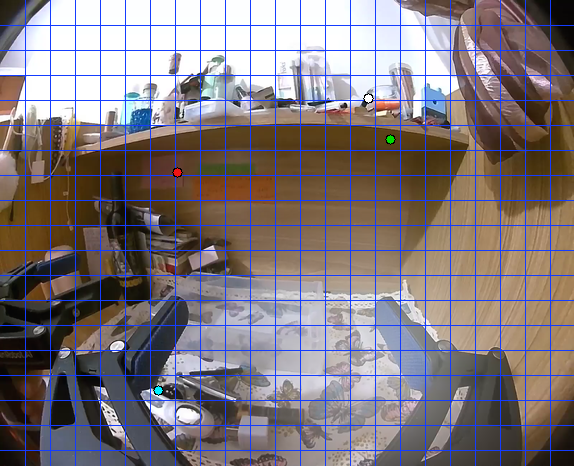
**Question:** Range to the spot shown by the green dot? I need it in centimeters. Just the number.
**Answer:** 29.8

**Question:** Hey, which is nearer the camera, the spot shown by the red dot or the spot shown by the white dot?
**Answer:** spot shown by the white dot

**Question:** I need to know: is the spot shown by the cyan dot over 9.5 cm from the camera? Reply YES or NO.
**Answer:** YES.

